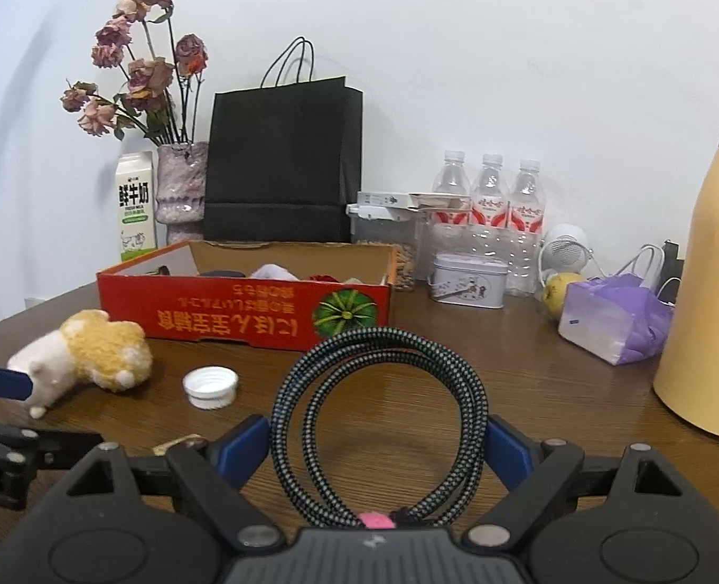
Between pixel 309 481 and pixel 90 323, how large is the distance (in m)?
0.225

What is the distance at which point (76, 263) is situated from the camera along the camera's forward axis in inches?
35.80

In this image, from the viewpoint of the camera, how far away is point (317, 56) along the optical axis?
628mm

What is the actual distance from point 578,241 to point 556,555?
58.8cm

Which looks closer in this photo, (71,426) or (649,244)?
(71,426)

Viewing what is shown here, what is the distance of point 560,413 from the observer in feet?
0.889

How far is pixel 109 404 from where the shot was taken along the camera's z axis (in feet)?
0.836

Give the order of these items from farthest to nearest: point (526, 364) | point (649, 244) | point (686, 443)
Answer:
point (649, 244), point (526, 364), point (686, 443)

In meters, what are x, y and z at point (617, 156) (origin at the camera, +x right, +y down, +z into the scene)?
(0.437, -0.245, 0.540)

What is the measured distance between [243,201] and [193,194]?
0.106 meters

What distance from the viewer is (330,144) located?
55.2 centimetres

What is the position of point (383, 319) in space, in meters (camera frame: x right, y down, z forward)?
(0.021, 0.024, 0.350)

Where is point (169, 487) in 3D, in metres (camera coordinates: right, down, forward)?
(-0.047, 0.047, 0.080)

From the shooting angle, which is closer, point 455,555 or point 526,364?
point 455,555

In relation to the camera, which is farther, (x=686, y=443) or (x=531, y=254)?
(x=531, y=254)

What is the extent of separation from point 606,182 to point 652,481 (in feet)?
2.134

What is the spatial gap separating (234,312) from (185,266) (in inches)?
9.98

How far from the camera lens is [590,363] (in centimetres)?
35.7

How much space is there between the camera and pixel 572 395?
11.66 inches

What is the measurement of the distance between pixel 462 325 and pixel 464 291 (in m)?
0.085

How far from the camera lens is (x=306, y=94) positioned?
0.547 m

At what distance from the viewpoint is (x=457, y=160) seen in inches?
23.16

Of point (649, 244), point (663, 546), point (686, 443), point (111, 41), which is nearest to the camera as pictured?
point (663, 546)
